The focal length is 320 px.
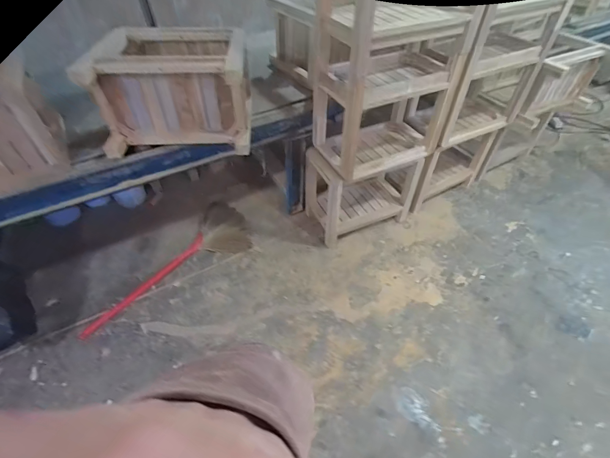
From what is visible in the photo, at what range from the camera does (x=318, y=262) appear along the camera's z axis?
1.67m

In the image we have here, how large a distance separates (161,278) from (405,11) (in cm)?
156.3

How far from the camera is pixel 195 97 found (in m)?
1.14

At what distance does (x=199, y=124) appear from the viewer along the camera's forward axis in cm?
120.8

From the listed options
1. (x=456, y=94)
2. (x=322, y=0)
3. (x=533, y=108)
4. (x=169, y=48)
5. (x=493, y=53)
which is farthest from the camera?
(x=533, y=108)

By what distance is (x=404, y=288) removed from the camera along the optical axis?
5.138ft

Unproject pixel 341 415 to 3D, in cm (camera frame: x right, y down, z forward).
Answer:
(13.5, 69.5, 117.6)

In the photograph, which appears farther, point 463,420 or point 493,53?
point 493,53

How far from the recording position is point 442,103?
1.33m

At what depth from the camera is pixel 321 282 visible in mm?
1568

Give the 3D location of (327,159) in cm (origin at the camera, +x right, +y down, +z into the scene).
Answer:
(10.6, -32.5, 148.1)

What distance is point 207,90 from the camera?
1124 mm

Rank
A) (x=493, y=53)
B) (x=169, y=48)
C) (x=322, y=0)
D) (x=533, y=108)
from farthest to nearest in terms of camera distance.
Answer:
1. (x=533, y=108)
2. (x=493, y=53)
3. (x=169, y=48)
4. (x=322, y=0)

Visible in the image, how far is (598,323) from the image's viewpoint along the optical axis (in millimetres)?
1417

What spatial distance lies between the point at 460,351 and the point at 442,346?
0.07 meters

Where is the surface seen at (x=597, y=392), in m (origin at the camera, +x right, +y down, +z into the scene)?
(1.134, 0.635, 1.224)

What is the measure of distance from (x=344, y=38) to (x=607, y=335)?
64.97 inches

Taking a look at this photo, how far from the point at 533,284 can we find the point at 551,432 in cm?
67.6

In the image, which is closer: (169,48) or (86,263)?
(169,48)

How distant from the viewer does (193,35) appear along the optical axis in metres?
1.25

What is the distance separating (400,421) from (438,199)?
51.23 inches

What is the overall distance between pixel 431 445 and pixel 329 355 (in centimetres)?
46.4

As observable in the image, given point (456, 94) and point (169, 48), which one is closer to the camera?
point (169, 48)
